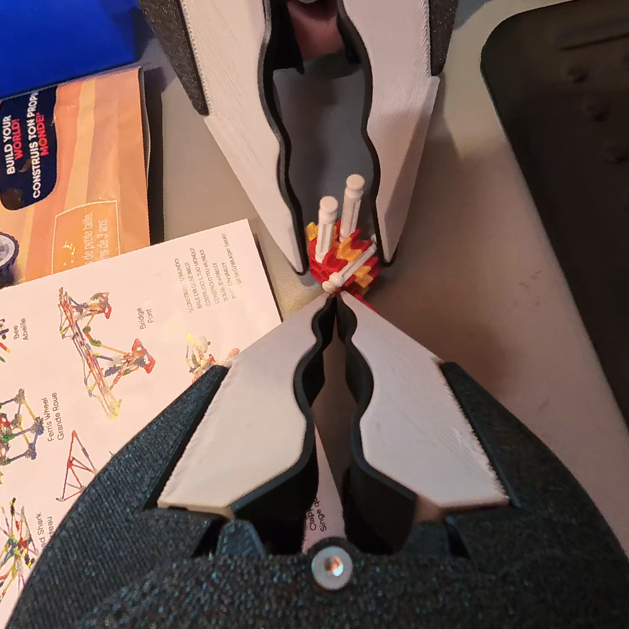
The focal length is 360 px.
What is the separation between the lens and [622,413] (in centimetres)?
12.9

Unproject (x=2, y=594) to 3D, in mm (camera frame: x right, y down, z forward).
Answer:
(-112, 102, 135)

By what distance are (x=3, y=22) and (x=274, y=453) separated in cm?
25.2

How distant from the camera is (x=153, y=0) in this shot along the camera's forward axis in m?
0.115

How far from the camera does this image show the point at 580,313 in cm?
14.3

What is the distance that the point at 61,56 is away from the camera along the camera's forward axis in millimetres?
217

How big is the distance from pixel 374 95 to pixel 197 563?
0.423 feet

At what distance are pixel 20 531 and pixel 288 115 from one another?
0.216m

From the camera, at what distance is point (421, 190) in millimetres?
172

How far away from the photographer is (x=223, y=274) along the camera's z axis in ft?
0.530

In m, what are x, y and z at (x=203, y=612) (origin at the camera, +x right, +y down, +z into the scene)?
(-0.014, 0.039, 0.046)

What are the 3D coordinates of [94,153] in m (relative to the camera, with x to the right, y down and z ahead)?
(-0.103, -0.076, 0.188)

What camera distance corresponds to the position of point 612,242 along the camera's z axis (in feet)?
0.437

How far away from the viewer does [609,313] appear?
0.431 feet

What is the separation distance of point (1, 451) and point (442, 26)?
0.215 metres

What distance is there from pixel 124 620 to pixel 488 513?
0.182 ft

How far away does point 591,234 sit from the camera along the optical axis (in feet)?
0.453
